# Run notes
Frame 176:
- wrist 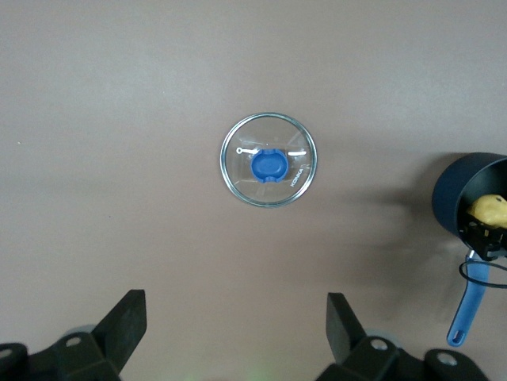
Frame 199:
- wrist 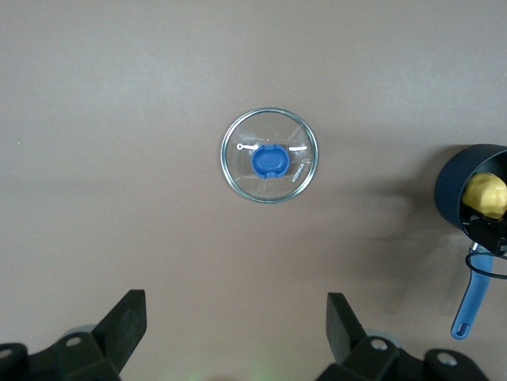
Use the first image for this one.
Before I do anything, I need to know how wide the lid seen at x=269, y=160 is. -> 0.173 metres.
